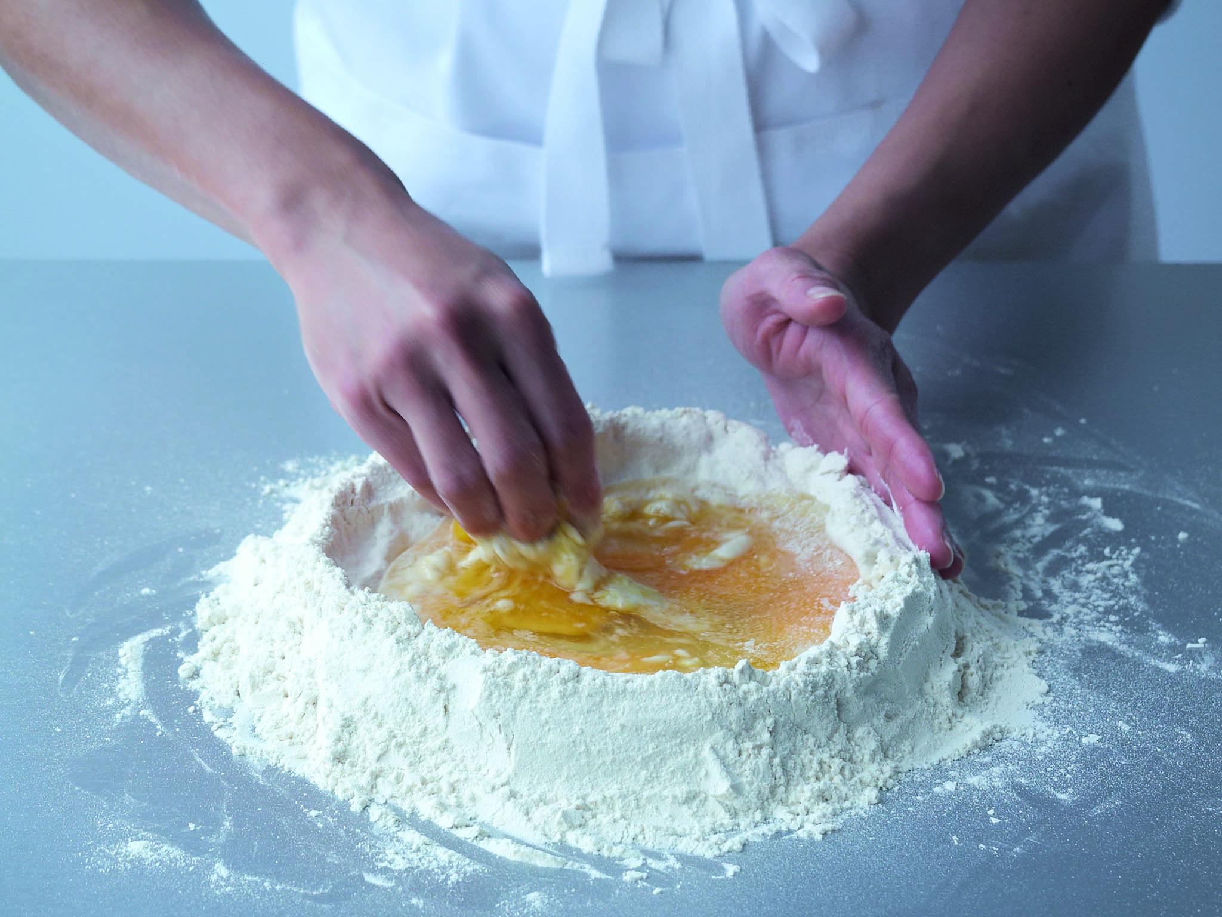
Query: What's the depth of the flour clump located at x=596, y=720 in this frame? Say it as you would aloud.
Result: Sixty-four centimetres
Query: Compare the depth of pixel x=408, y=227 and pixel x=788, y=1. Which is farther?
Result: Pixel x=788, y=1
Query: Report the depth value at pixel x=694, y=526. Say it as you would aloud.
Result: Eighty-one centimetres
Query: the depth at pixel x=469, y=585? Say it as you would aloud.
Result: Seventy-four centimetres
Query: How far off is pixel x=408, y=227 from the flour clump located at x=596, y=720? Say it as you would aloud.
Result: Twenty-one centimetres
